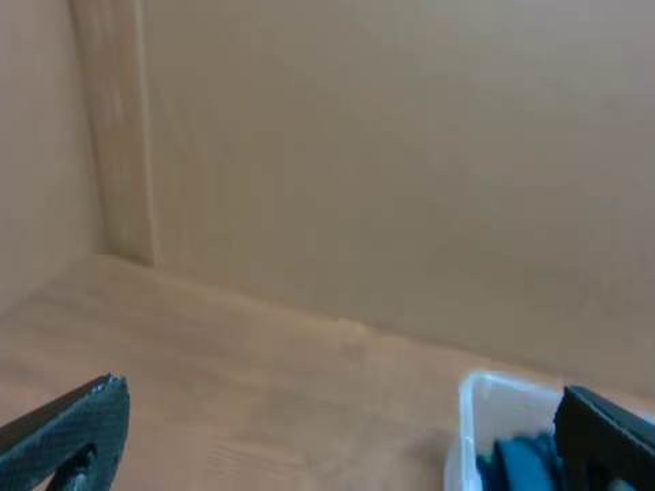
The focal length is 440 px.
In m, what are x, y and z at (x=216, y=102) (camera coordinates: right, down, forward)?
(-0.152, -0.195, 0.609)

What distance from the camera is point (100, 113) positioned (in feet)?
2.179

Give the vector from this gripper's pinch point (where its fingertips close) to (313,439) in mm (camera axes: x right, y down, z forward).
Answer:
(-19, 200, 436)

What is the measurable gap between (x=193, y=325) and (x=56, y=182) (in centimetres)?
29.6

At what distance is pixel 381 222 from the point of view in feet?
2.072

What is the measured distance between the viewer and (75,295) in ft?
2.286

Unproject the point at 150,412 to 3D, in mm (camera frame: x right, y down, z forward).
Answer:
(-212, 201, 536)

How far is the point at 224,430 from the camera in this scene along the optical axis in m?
0.528

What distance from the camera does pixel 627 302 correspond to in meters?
0.602

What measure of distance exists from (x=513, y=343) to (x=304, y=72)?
1.645ft

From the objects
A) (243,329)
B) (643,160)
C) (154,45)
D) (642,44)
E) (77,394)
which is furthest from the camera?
(243,329)

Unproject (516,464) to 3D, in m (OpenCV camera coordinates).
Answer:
(0.184, 0.213, 0.422)

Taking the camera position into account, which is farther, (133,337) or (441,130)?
(133,337)

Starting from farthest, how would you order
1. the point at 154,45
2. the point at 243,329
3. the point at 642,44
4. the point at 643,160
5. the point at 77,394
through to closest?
the point at 243,329 → the point at 154,45 → the point at 643,160 → the point at 642,44 → the point at 77,394

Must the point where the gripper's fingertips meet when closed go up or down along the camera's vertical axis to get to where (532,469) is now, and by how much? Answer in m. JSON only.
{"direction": "down", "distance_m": 0.181}

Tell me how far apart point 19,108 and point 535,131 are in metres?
0.652

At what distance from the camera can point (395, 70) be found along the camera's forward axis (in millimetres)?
532

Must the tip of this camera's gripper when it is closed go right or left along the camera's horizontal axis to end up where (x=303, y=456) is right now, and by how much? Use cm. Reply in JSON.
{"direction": "left", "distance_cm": 3.0}

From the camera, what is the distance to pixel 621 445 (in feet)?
0.235

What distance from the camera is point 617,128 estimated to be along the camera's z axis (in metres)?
0.502

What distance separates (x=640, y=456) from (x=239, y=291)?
2.351 ft

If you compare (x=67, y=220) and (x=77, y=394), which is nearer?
(x=77, y=394)

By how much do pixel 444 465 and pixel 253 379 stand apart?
26.4cm

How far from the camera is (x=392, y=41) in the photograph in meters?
0.517

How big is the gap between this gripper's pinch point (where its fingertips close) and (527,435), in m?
0.461

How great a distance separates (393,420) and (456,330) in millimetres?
194

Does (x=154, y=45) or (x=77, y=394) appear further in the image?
(x=154, y=45)
